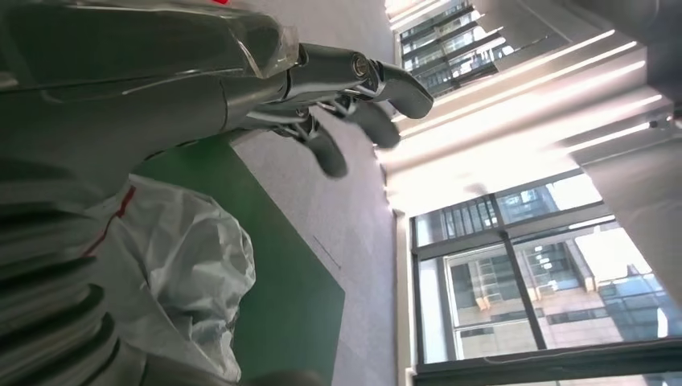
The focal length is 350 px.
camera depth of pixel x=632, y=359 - 159 centimeters.
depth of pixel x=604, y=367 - 163 centimeters.
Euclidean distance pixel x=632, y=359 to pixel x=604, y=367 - 12 centimeters.
